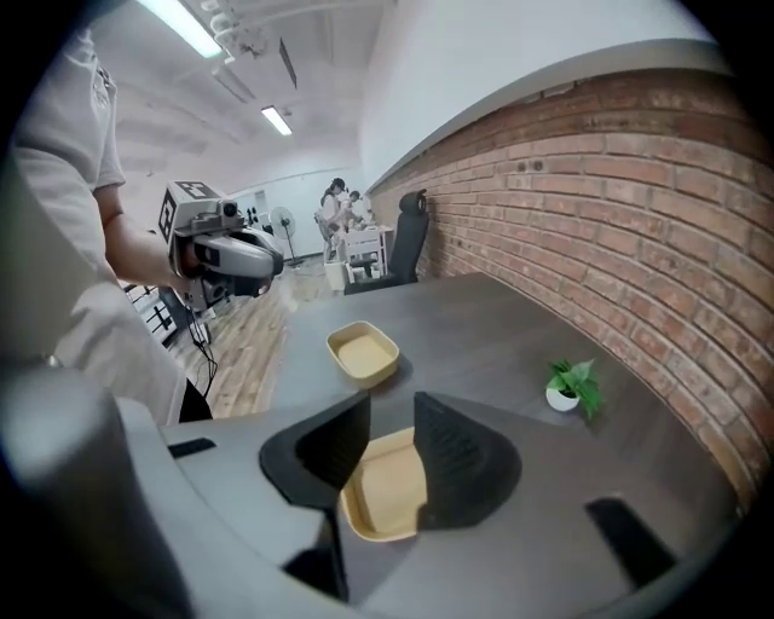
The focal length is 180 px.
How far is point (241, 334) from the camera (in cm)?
177.1
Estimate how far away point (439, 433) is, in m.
0.078
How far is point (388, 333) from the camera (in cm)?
48.2
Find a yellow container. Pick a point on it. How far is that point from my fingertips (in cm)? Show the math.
Where the fingertips would meet: at (382, 389), depth: about 10.7 cm
Yellow container: at (367, 356), depth: about 41.0 cm
Forward = object depth - fingertip depth = 41.0 - 10.7 = 30.3 cm
Right of the fingertips: about -5.6 cm
Down from the fingertips: about 6.8 cm
Total distance = sqrt(forward^2 + right^2 + down^2) = sqrt(30.3^2 + (-5.6)^2 + 6.8^2) = 31.6 cm
